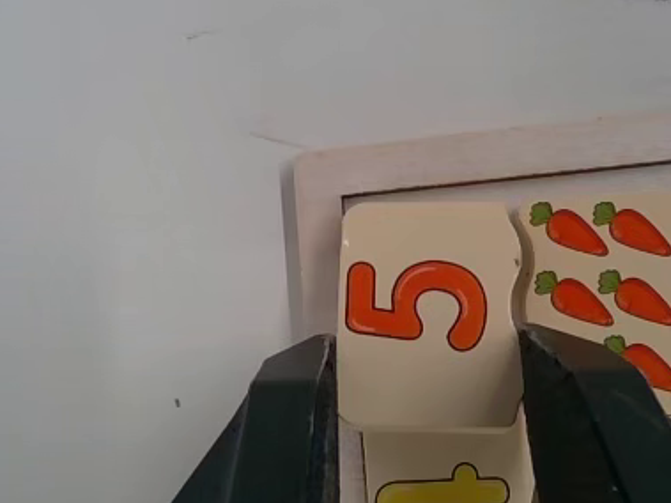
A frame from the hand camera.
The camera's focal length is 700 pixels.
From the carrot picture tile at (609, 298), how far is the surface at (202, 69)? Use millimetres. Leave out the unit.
82
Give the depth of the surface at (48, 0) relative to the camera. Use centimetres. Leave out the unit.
13.8
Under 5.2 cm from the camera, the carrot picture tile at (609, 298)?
no
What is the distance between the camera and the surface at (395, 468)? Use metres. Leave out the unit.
0.111
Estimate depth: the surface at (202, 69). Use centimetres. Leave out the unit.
13.0
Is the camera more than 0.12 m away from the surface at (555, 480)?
no
